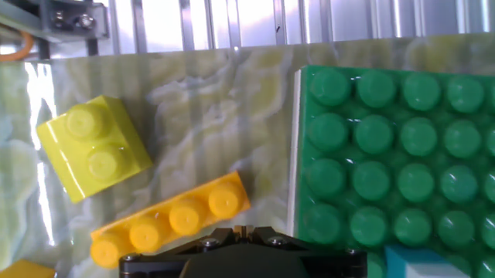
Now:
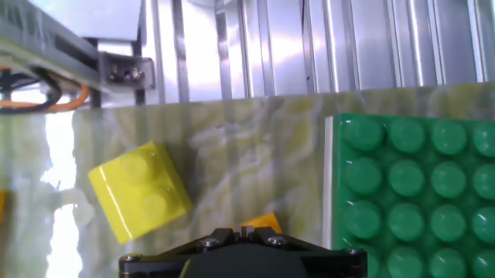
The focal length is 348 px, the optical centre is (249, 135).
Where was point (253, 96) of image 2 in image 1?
[217, 47]
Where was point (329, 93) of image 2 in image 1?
[299, 44]
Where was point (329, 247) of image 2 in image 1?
[294, 209]
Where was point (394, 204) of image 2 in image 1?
[360, 162]
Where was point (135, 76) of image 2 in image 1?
[85, 23]
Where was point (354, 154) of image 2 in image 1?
[320, 110]
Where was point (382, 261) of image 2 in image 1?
[345, 221]
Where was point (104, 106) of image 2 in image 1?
[53, 57]
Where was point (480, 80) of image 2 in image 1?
[462, 32]
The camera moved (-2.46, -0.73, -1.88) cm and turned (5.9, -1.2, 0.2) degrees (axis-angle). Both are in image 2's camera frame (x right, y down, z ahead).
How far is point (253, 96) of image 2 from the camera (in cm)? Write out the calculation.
Same point in image 1: (217, 47)
Lens distortion: small
With the camera's turn undone = (217, 47) rotated by (-5.9, 1.2, -0.2) degrees = (225, 84)
Shift in x = 225 - 253 = -28 px
Pixels from centre = 225 - 249 = -24 px
Depth = (focal length * move right - pixels from centre * move ahead) / shift = (348 * (-2.46) - (-24) * (-1.88)) / (-28) = (-856.08 - 45.12) / (-28) = -901.2 / (-28) = 32.2 cm
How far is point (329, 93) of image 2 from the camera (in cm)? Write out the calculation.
Same point in image 1: (299, 44)
Lens distortion: small
With the camera's turn undone = (299, 44) rotated by (-5.9, 1.2, -0.2) degrees = (305, 81)
Shift in x = 305 - 329 = -24 px
Pixels from centre = 305 - 249 = 56 px
Depth = (focal length * move right - pixels from centre * move ahead) / shift = (348 * (-2.46) - 56 * (-1.88)) / (-24) = (-856.08 - (-105.28)) / (-24) = -750.8 / (-24) = 31.3 cm
